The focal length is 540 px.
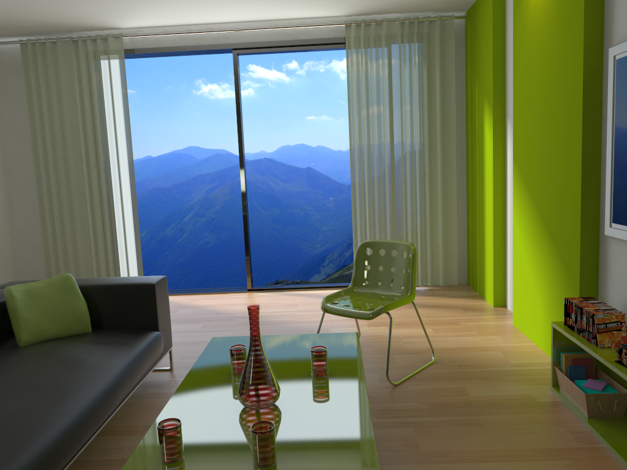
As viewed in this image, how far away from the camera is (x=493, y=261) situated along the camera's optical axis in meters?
4.57

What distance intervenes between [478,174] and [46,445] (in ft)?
13.4

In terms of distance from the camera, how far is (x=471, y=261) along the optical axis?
17.5 feet

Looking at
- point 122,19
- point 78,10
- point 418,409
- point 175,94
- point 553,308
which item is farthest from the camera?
point 175,94

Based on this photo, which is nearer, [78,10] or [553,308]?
[553,308]

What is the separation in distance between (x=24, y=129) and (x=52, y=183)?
64 cm

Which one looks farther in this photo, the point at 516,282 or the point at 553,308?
the point at 516,282

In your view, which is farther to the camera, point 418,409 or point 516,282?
point 516,282

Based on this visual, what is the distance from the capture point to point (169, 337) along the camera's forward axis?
3457mm

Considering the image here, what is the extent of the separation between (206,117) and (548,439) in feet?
32.9

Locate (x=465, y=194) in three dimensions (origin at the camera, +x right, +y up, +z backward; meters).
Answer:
(1.51, 0.40, -5.39)

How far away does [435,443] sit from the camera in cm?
244

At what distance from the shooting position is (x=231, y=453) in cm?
178

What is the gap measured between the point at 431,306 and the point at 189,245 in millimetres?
7699

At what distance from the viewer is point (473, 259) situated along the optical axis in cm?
523

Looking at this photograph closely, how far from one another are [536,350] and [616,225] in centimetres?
117

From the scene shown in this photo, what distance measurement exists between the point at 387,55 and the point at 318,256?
278 inches

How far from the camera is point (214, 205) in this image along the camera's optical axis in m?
11.5

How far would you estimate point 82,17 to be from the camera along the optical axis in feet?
15.5

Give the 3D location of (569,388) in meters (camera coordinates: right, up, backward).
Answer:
(1.29, -0.78, -2.74)

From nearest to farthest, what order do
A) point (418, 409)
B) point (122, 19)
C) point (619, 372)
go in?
point (619, 372)
point (418, 409)
point (122, 19)

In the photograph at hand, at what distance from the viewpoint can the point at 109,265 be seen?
5455mm

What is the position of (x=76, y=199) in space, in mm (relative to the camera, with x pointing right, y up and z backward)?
(-2350, 350, -5391)
